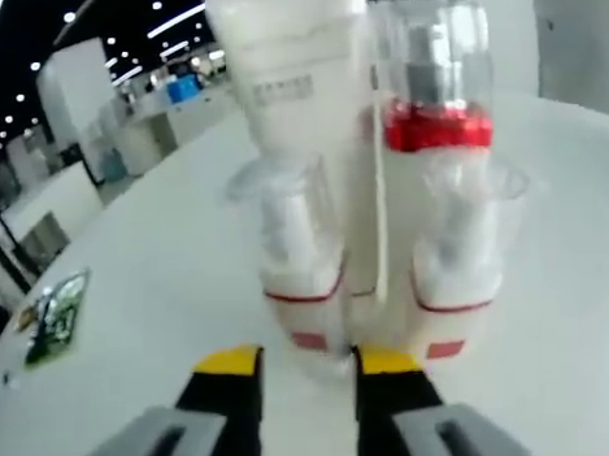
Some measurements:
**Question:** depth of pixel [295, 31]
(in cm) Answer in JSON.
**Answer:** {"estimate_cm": 7.2}

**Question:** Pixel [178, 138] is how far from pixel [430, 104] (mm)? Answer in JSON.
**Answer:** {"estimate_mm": 2912}

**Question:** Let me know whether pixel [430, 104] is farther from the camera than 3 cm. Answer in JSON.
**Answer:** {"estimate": true}

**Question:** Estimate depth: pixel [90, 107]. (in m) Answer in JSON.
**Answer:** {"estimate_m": 2.723}

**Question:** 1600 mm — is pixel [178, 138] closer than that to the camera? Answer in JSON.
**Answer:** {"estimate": false}

